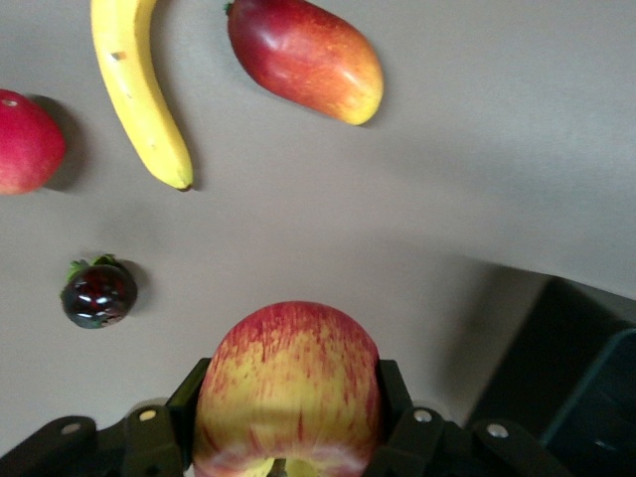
the point at [267, 44] depth estimate	24.8 centimetres
line length the small dark berry-like fruit seen at [97, 294] to the plain red round fruit seen at [25, 140]	13.4 centimetres
the small dark berry-like fruit seen at [97, 294] z-depth	33.4 centimetres
the plain red round fruit seen at [25, 140] observed depth	28.4 centimetres
